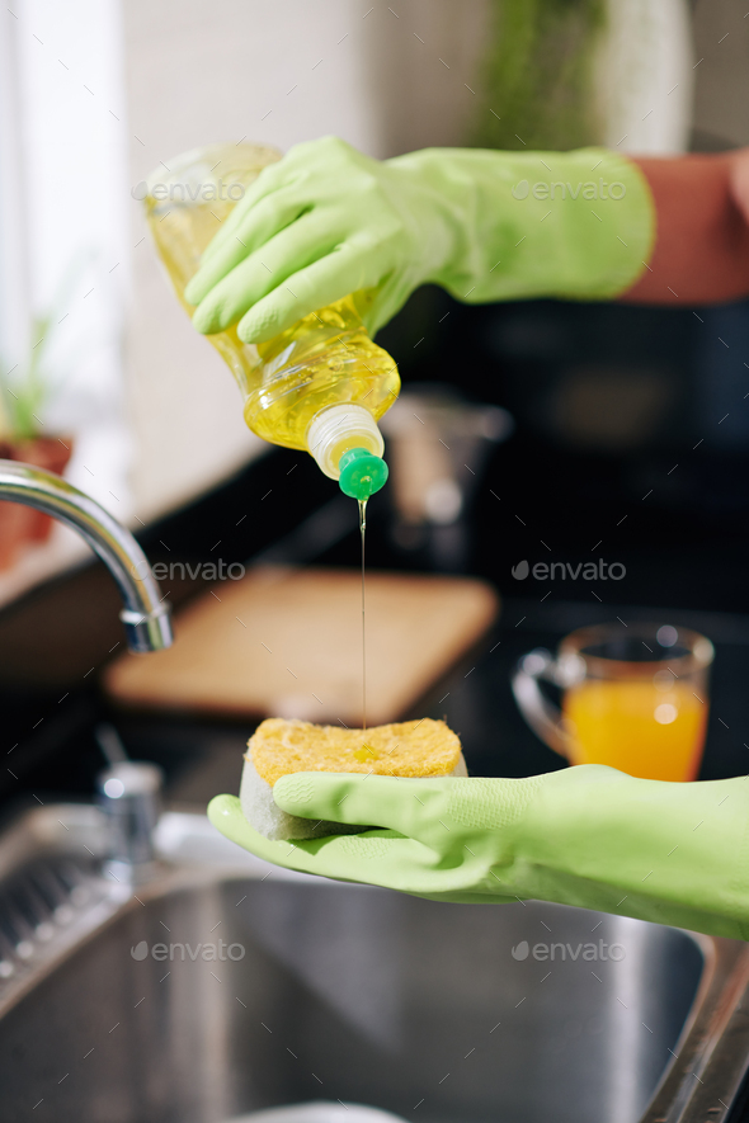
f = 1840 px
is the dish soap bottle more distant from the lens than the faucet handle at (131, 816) Nope
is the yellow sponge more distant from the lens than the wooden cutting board Nope
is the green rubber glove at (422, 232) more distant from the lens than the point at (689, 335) Nope
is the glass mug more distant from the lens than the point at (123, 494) Nope
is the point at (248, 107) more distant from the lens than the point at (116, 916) Yep
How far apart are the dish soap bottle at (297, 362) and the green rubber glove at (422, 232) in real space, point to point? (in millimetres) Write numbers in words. One hundred twenty-eight millimetres
